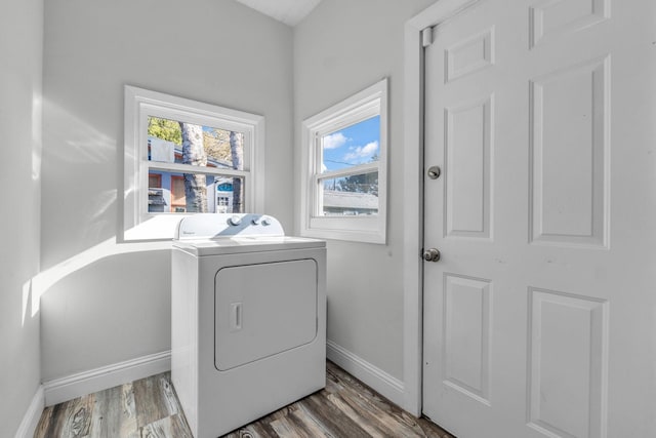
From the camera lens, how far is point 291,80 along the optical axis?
102 inches

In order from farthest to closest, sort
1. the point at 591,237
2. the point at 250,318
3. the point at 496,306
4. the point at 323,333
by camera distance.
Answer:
the point at 323,333, the point at 250,318, the point at 496,306, the point at 591,237

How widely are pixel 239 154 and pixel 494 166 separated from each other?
1.88 m

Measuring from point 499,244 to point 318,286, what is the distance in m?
0.98

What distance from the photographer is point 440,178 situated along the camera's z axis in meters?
1.48

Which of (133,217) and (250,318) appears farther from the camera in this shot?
(133,217)

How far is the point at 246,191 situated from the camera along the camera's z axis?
8.00 feet

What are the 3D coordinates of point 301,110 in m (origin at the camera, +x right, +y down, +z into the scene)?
(-0.22, -0.92, 2.48)

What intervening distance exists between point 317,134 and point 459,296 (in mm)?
1664

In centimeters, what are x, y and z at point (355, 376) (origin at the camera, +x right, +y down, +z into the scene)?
(18, 104, 194)

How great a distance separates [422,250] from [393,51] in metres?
1.14

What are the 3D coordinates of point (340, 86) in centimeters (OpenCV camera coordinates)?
(9, -94, 208)

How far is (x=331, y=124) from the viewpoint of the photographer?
7.43ft

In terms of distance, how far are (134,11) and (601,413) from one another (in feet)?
10.1

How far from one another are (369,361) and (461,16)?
6.38 ft

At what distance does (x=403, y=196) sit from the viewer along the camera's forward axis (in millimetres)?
1640

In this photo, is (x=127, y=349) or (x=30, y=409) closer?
(x=30, y=409)

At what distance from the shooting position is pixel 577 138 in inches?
41.0

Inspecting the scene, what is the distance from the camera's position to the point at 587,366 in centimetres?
102

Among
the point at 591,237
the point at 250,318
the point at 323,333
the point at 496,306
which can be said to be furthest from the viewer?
the point at 323,333

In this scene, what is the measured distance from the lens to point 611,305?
970mm

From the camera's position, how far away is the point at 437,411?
1.49 meters

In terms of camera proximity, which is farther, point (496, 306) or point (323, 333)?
point (323, 333)
